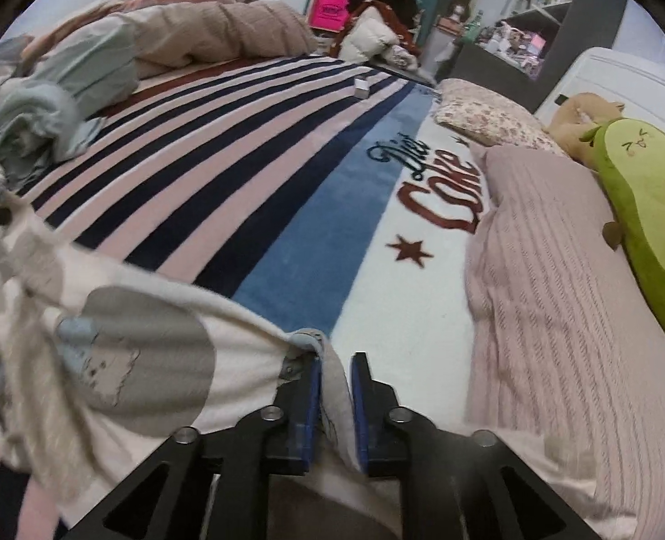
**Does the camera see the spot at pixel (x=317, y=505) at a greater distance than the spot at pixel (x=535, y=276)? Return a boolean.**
False

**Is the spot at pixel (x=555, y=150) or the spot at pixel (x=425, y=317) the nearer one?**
When the spot at pixel (x=555, y=150) and the spot at pixel (x=425, y=317) are compared by distance to the camera, the closer is the spot at pixel (x=425, y=317).

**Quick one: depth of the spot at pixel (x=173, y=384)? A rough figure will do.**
Measured from the camera, the spot at pixel (x=173, y=384) is 11 centimeters away.

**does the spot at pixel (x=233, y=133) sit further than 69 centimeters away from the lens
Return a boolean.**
False

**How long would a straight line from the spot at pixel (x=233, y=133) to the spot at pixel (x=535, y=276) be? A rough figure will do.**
The vector from the spot at pixel (x=233, y=133) to the spot at pixel (x=535, y=276) has a length of 36 centimeters.

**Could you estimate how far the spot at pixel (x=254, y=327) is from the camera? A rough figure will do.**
Measured from the camera, the spot at pixel (x=254, y=327) is 14 centimeters away.

